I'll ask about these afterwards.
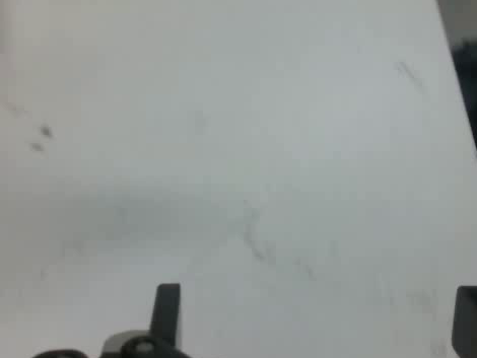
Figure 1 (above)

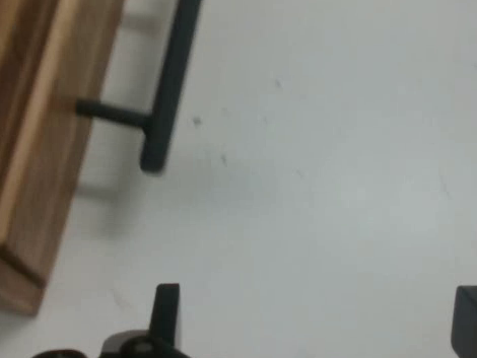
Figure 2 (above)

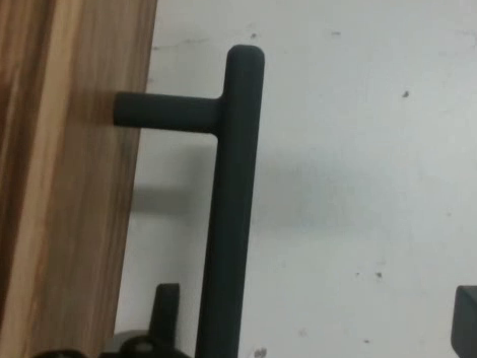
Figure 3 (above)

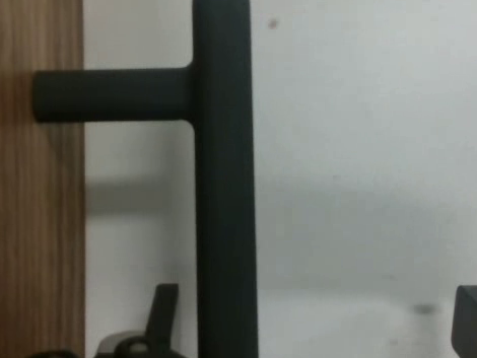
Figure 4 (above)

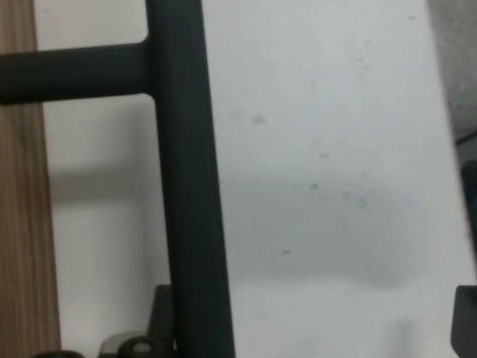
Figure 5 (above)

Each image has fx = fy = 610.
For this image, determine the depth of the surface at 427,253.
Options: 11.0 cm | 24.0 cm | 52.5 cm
24.0 cm

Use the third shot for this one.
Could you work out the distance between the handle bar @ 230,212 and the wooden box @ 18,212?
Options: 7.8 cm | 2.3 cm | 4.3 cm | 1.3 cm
7.8 cm

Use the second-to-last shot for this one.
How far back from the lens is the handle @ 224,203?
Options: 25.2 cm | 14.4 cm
14.4 cm

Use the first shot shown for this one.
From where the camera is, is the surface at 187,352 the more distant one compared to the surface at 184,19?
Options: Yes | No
No

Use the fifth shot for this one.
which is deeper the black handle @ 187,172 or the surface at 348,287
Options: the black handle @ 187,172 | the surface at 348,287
the surface at 348,287

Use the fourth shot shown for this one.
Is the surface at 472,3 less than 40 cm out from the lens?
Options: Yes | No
Yes

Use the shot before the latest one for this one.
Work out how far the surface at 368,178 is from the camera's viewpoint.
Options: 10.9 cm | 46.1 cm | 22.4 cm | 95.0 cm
22.4 cm

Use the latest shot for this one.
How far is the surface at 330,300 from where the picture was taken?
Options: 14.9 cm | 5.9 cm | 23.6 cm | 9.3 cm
23.6 cm

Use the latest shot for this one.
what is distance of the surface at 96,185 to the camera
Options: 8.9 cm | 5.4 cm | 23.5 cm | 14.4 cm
23.5 cm

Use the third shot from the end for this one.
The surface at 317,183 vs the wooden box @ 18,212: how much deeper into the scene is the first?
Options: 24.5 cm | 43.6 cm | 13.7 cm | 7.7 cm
13.7 cm

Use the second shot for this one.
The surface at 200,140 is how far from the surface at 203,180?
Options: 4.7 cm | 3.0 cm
3.0 cm

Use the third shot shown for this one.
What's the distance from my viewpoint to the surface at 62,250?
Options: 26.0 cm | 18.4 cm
18.4 cm

